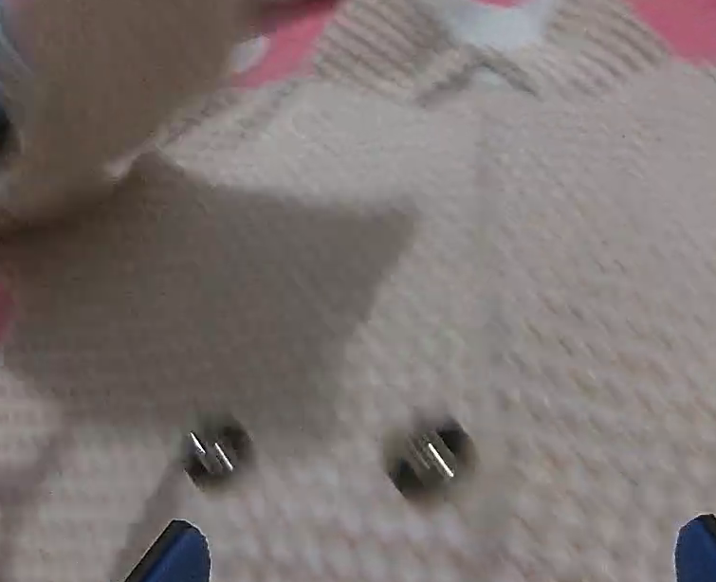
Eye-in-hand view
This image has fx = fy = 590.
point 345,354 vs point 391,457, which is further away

point 345,354

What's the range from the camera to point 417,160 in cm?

29.8 centimeters

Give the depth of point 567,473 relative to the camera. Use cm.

16.3 centimeters

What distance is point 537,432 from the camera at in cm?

17.4 centimeters

